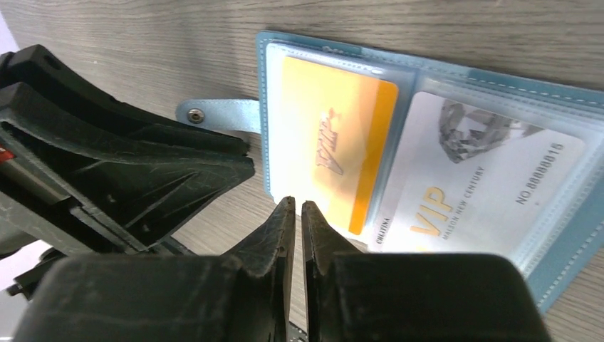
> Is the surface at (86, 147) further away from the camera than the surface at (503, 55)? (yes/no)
Yes
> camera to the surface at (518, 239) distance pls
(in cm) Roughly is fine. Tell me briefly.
The surface at (518, 239) sits about 12cm away.
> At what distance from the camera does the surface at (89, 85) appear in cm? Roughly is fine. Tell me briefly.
Roughly 16cm.
